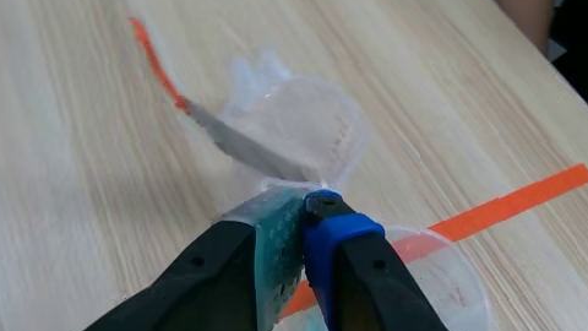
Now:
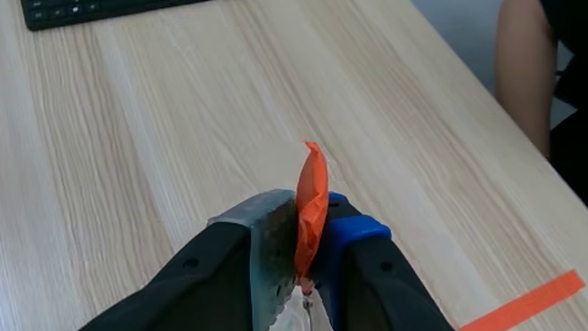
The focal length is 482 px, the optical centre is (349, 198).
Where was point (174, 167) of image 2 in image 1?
[174, 38]
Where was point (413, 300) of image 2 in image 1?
on the gripper
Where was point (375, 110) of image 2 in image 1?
[383, 7]
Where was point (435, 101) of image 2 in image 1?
[442, 4]
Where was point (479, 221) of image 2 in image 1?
[490, 113]
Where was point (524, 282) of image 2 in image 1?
[536, 170]
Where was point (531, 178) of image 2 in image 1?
[538, 80]
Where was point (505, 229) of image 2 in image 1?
[515, 122]
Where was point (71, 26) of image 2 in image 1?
out of view
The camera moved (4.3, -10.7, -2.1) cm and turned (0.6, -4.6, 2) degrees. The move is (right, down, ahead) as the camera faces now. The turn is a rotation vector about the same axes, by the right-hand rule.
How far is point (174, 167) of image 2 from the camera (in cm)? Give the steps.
In image 1: (174, 38)
Lens distortion: small
Without the rotation = (174, 38) rotated by (-0.6, 4.6, -2) degrees = (212, 53)
Disparity in y = 53 - 167 = -114 px
Pixels from centre = 53 - 198 = -145 px
Depth = (focal length * move down - pixels from centre * move ahead) / disparity = (482 * (-10.7) - (-145) * (-2.1)) / (-114) = (-5157.4 - 304.5) / (-114) = -5461.9 / (-114) = 47.9 cm
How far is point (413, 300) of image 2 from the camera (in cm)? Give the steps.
In image 1: it moves with the camera, so can't triangulate
Depth by eye: about 7.9 cm
